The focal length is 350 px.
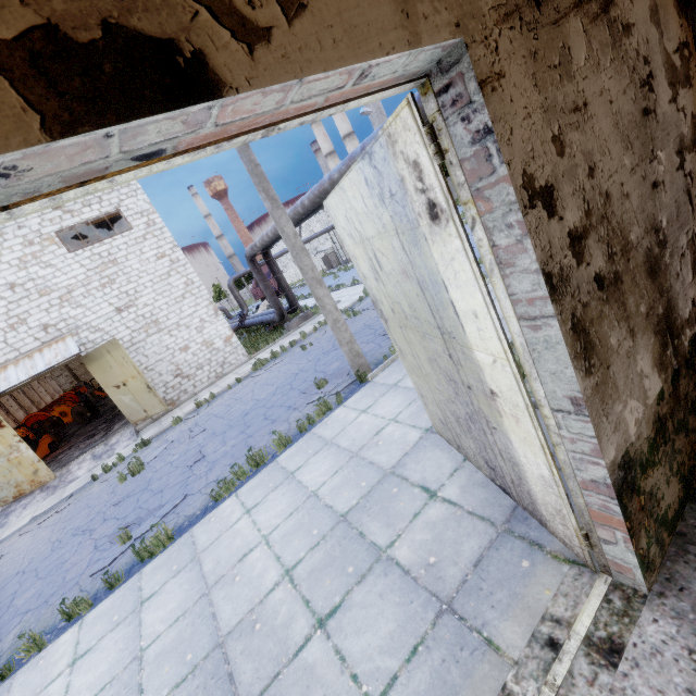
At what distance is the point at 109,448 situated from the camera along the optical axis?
51.3 feet

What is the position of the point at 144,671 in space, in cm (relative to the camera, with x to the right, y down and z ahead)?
(-256, 406, 437)

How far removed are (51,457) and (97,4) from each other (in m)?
25.6

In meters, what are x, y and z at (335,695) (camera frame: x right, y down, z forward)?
(-0.11, 3.15, 3.15)

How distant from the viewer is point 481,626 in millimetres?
3082

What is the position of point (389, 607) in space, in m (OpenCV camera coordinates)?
(0.44, 2.70, 3.62)

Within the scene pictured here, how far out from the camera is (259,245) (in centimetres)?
1752

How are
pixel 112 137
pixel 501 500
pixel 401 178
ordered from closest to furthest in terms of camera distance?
pixel 112 137, pixel 401 178, pixel 501 500

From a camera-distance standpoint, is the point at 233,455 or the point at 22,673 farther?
the point at 233,455

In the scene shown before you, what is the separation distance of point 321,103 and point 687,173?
3.48m

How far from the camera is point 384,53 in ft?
4.43

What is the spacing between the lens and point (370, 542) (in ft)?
14.7

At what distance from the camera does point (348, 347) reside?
9109 millimetres

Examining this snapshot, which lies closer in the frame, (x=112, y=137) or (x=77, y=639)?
(x=112, y=137)

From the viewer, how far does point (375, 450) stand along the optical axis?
6.17 meters

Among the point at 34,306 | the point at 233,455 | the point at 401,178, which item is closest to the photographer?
the point at 401,178

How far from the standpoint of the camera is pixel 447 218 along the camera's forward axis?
2150 millimetres

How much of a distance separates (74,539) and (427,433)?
966cm

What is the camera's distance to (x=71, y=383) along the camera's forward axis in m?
58.6

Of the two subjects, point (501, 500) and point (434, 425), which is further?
point (434, 425)

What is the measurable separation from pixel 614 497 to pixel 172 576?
6.45 meters

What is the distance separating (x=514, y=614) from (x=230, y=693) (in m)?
3.02

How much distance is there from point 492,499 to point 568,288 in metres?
3.06
